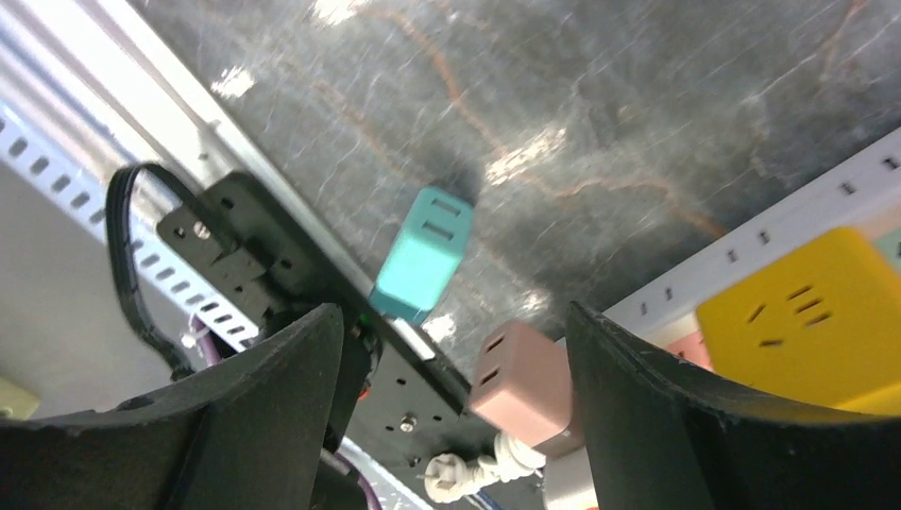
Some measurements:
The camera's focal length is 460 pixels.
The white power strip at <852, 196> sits 15.3 centimeters from the camera.
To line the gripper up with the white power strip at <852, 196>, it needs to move 13.5 centimeters to the right.
